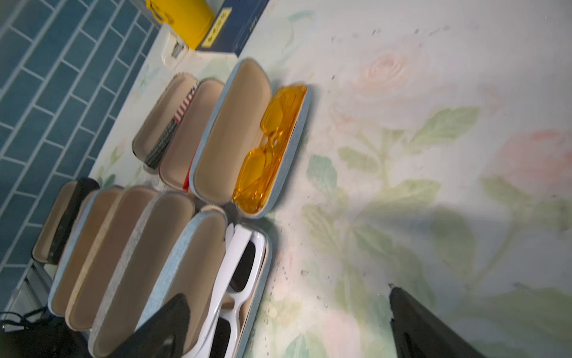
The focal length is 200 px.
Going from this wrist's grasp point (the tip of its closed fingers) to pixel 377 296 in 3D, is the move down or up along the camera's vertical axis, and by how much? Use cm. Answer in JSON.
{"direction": "down", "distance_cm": 3.4}

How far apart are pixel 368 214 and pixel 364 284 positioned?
56 mm

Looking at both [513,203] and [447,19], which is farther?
[447,19]

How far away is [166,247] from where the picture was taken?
222mm

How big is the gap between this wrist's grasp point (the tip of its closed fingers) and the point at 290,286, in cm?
11.1

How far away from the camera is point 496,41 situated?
0.598 ft

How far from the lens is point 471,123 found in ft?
0.560

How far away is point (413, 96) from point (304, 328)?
0.759 ft

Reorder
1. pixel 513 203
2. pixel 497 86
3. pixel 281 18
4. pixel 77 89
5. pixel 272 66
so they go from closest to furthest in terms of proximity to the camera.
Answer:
1. pixel 513 203
2. pixel 497 86
3. pixel 272 66
4. pixel 281 18
5. pixel 77 89

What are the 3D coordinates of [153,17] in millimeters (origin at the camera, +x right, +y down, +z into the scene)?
(-431, -500, 650)

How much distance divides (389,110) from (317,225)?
0.132 meters

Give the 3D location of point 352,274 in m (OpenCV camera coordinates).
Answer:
(0.058, 0.074, 0.176)

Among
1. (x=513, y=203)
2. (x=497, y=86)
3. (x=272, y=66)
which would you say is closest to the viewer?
(x=513, y=203)

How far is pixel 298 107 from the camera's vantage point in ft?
0.731

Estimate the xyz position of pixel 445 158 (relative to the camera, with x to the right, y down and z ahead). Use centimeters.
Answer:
(13.6, -1.9, 17.1)

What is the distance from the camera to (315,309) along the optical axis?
18.0 centimetres

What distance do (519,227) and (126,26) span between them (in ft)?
2.987

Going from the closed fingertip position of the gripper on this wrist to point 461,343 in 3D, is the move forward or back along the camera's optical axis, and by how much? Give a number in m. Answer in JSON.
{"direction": "back", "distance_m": 0.033}

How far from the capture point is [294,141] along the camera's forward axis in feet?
0.722

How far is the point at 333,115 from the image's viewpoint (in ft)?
0.774

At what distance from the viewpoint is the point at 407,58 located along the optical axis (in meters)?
0.216

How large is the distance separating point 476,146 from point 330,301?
0.171 metres

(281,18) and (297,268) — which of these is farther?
(281,18)

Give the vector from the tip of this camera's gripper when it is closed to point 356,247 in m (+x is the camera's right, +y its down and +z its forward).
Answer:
(0.062, 0.003, 0.086)

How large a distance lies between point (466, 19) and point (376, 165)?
6.50 inches

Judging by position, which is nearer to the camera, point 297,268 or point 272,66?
point 297,268

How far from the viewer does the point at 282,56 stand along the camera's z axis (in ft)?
1.018
